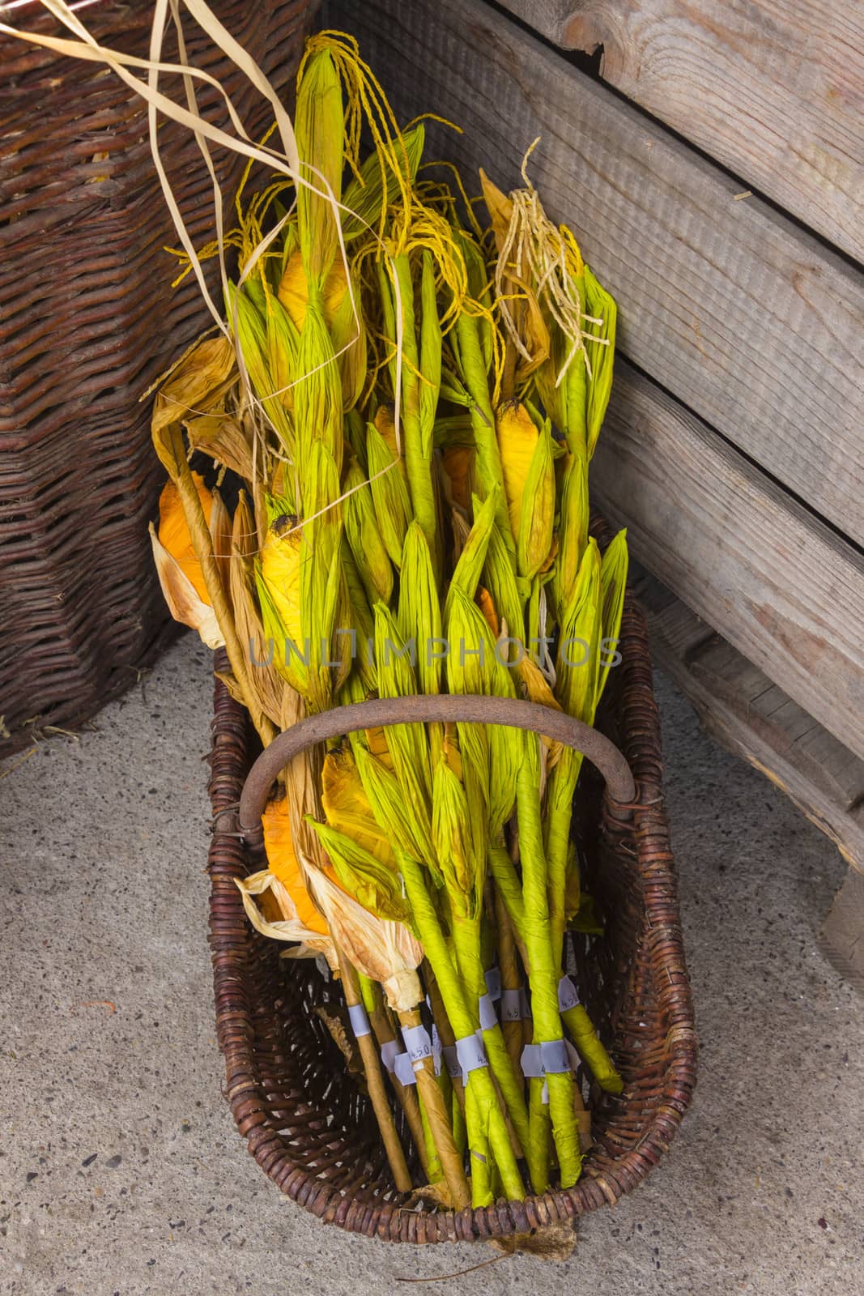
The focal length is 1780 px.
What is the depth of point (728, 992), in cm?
129.3
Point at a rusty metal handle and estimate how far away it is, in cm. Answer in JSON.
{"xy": [430, 713], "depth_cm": 103.5}
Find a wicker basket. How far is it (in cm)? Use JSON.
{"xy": [609, 978], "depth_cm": 121.7}
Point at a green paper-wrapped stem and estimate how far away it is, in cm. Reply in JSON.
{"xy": [544, 965], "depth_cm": 111.1}
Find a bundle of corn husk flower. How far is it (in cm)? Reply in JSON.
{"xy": [406, 586], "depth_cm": 110.4}
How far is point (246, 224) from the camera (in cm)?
115.6
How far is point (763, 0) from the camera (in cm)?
100.8
